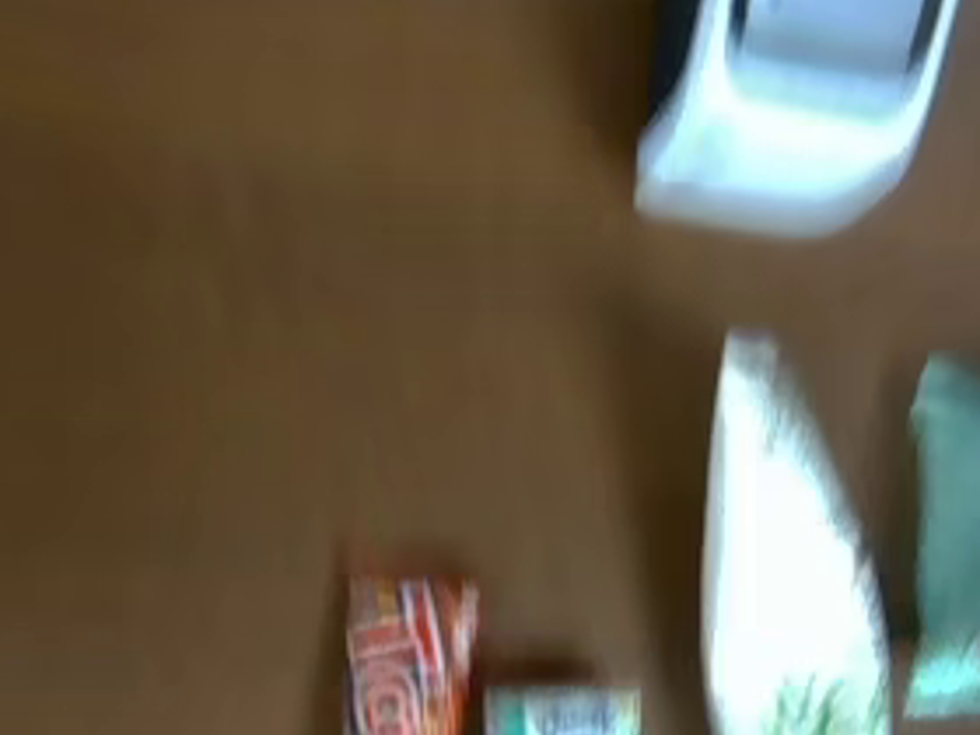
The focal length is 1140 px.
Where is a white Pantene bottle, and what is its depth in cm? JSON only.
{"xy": [792, 600], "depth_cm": 39.4}
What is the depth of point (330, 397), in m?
0.41
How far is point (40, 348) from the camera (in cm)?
39.4
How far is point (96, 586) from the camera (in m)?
0.40
